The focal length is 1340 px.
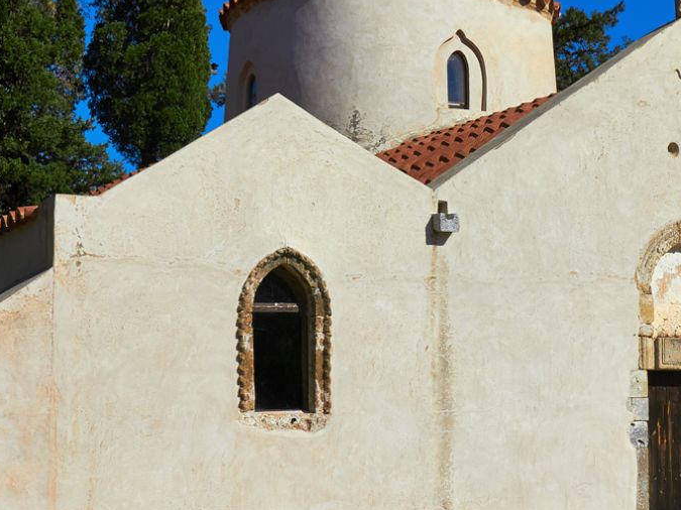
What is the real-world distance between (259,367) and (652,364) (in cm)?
319

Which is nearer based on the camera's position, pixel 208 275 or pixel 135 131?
pixel 208 275

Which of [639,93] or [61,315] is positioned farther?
[639,93]

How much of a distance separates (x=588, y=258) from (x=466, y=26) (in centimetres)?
466

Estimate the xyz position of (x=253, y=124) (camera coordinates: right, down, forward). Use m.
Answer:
(-0.59, -0.89, 9.18)

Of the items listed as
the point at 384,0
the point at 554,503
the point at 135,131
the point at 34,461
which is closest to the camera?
the point at 34,461

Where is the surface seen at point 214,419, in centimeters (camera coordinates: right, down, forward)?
(-84, 110, 899)

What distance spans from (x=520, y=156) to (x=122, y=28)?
1235 centimetres

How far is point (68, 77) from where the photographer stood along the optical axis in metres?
21.1

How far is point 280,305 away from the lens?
9.36 meters

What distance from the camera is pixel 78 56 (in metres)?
19.9

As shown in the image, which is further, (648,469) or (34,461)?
(648,469)

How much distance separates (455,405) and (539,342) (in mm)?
856

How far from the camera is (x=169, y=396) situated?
8.86 metres

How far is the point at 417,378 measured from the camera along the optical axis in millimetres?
9634

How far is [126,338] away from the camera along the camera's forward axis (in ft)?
28.6

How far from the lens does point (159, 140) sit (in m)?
20.8

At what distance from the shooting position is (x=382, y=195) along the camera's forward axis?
31.4 feet

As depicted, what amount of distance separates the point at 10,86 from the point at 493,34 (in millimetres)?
7689

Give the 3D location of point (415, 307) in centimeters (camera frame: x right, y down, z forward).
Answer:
(54, 38, 965)

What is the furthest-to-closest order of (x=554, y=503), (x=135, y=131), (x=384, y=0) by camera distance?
(x=135, y=131) → (x=384, y=0) → (x=554, y=503)

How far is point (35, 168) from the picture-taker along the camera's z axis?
19.0m

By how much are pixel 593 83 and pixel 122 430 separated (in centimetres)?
459
